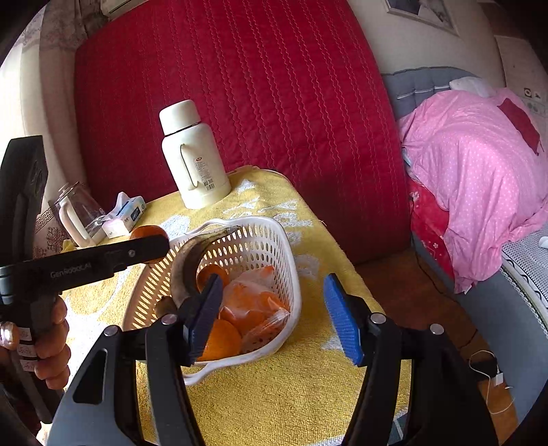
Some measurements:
Q: Which of the two, point <187, 70> or point <303, 212>, is further from the camera?
A: point <187, 70>
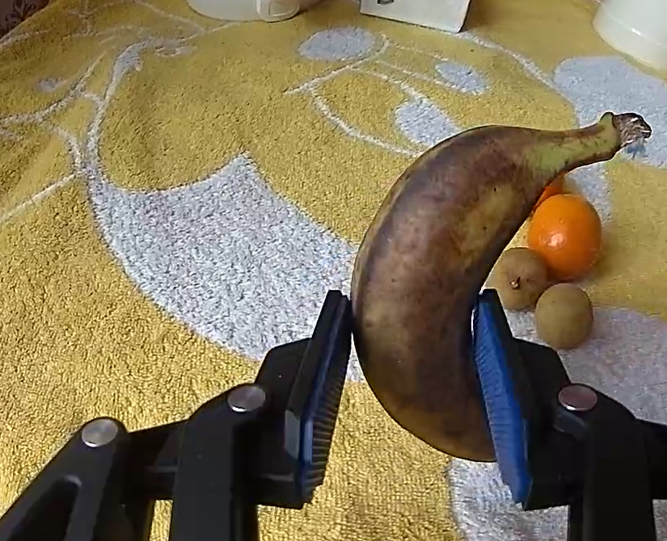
Q: Which of the two, point <538, 423> or point <545, 521>, is further from the camera?
A: point <545, 521>
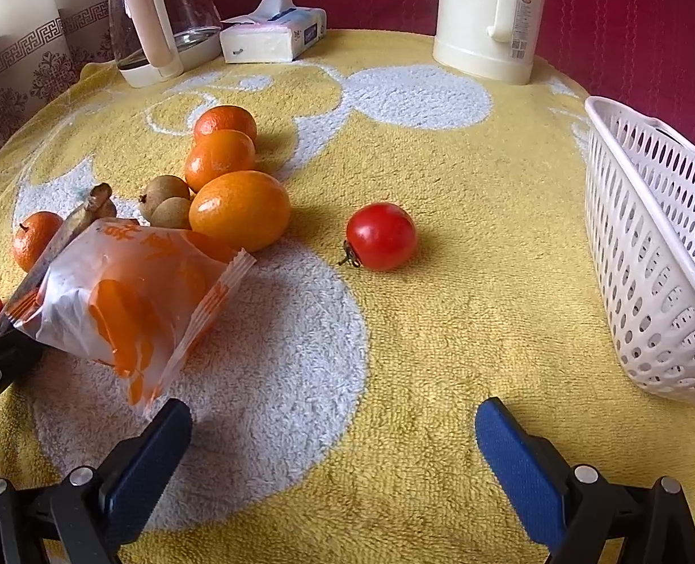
Q: Which of the two, point <380, 273> or point <212, 503>, is further from the camera?
A: point <380, 273>
